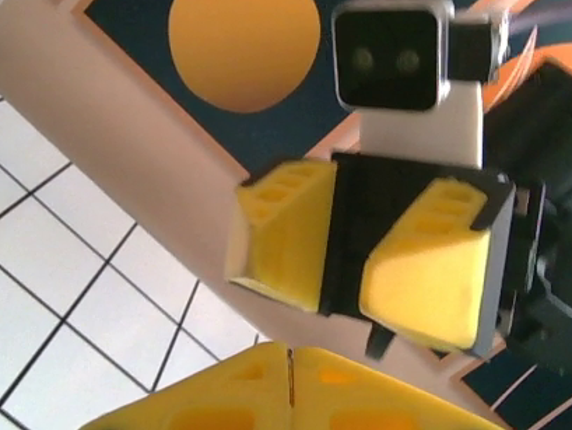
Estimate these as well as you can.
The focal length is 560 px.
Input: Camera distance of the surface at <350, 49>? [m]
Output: 0.214 m from the camera.
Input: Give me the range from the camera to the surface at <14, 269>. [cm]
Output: 46.0 cm or so.
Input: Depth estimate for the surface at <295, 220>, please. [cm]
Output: Depth: 18.6 cm.
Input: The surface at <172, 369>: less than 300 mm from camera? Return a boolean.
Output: false
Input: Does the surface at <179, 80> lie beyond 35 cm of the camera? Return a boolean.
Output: true
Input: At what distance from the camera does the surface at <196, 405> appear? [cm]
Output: Maybe 7.3 cm.
